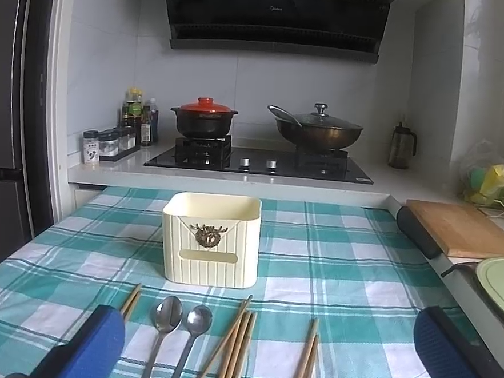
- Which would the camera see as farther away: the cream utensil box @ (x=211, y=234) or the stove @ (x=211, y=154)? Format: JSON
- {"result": "stove"}
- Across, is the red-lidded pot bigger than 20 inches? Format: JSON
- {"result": false}
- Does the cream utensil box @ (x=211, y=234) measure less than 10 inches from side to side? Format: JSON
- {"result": true}
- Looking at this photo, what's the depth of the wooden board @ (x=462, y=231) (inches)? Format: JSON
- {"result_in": 27.2}
